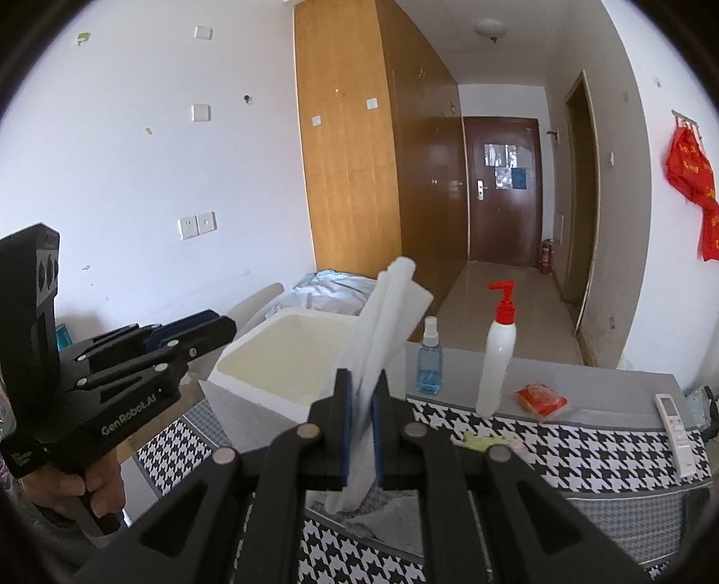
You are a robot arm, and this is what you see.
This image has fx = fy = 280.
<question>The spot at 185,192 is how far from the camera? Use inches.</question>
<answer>35.6 in</answer>
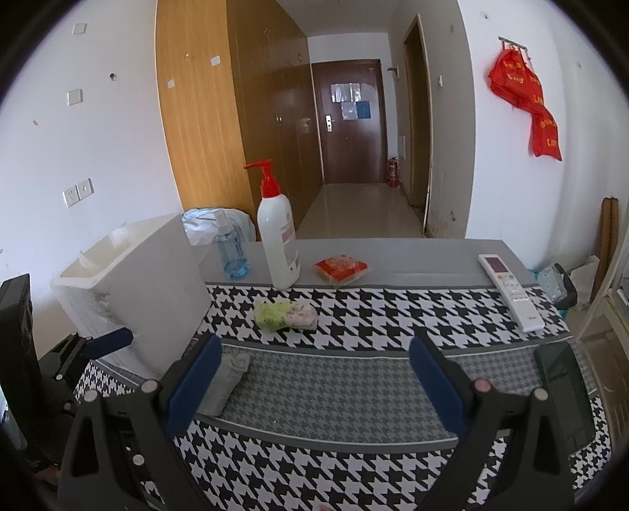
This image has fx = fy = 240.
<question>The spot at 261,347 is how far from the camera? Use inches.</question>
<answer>11.4 in</answer>
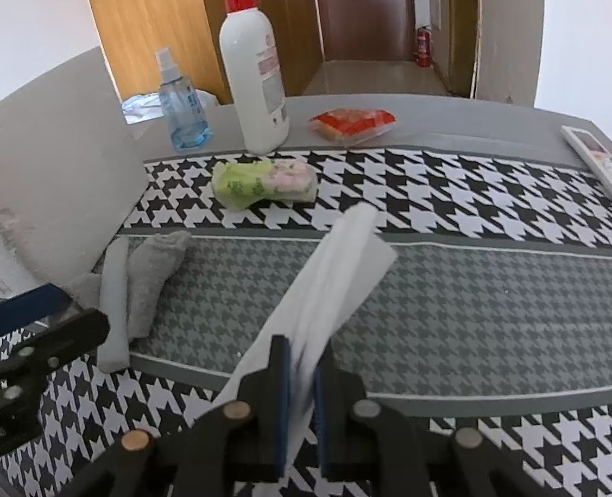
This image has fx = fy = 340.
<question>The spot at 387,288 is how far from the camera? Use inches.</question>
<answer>7.5 in</answer>
